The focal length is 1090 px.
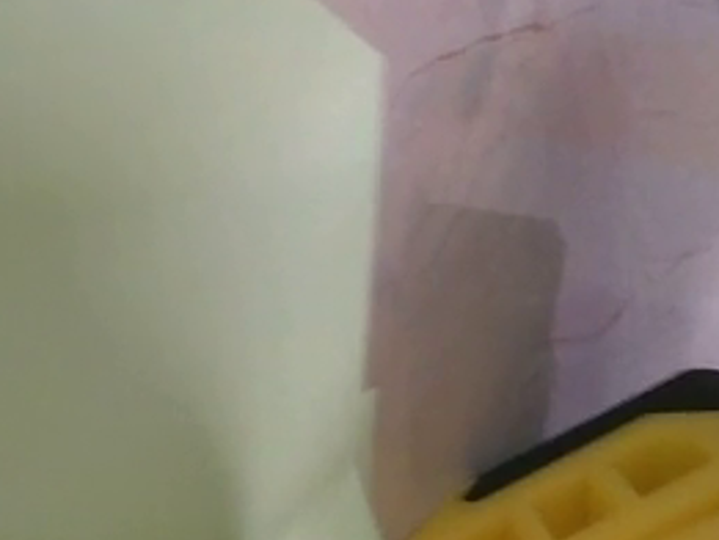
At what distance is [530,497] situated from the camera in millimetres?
135

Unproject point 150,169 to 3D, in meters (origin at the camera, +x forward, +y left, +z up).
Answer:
(0.089, 0.017, 0.008)

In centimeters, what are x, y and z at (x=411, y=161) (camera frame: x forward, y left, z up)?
(12.1, -0.6, 1.2)

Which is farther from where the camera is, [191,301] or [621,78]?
[621,78]

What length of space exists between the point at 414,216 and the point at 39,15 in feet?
0.185

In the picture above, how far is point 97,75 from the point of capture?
0.083 meters

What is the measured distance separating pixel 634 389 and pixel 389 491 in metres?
0.065

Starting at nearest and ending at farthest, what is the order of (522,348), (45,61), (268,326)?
(45,61)
(268,326)
(522,348)

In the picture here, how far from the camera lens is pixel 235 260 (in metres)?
0.099

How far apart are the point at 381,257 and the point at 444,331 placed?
18mm

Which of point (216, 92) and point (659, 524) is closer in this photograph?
point (216, 92)

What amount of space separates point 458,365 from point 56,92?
2.87 inches

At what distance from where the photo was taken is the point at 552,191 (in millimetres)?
148

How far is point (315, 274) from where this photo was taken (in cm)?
10.8

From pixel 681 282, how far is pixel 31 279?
13.3cm

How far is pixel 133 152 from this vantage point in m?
0.087

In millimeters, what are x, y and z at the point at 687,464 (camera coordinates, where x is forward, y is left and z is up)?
(131, -38, -23)

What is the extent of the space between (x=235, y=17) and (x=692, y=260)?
0.391 ft

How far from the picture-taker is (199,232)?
3.72 inches

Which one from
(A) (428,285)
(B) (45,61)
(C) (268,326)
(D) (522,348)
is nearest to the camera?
(B) (45,61)

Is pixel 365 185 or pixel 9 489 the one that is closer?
pixel 9 489

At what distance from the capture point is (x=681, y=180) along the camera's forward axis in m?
0.180

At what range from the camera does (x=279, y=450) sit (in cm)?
10.9
